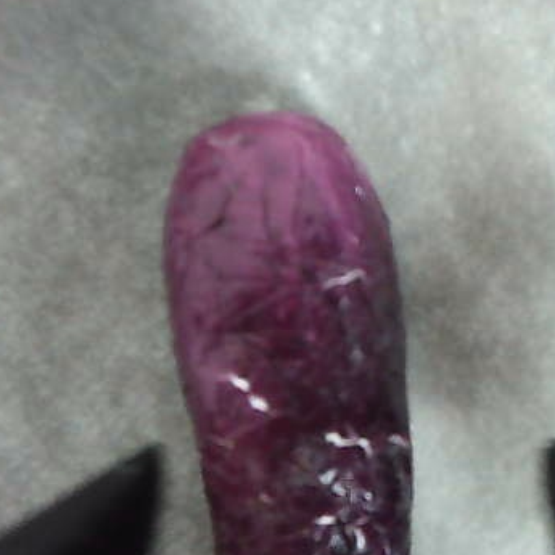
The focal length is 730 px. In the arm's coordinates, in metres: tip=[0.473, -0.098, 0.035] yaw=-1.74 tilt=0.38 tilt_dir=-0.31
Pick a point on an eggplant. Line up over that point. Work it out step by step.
Eggplant: at (295, 464)
Spot straight below the gripper: (353, 465)
Gap right in the picture ≈ -0.010 m
Gap up in the picture ≈ 0.004 m
Picture right, in the arm's axes = (cos(yaw), sin(yaw)) = (cos(-1.74), sin(-1.74)) = (-0.168, -0.986)
Picture up, in the arm's axes = (-sin(yaw), cos(yaw)) = (0.986, -0.168)
Move = gap right × picture right + gap up × picture up = -0.010 × (-0.168, -0.986) + 0.004 × (0.986, -0.168) = (0.006, 0.009) m
New position = tip + move = (0.473, -0.098) + (0.006, 0.009) = (0.479, -0.089) m
Length of the move = √(0.006² + 0.009²) = 0.011 m
Lined up before moving (within 0.02 m)? 0.011 < 0.02, so yes
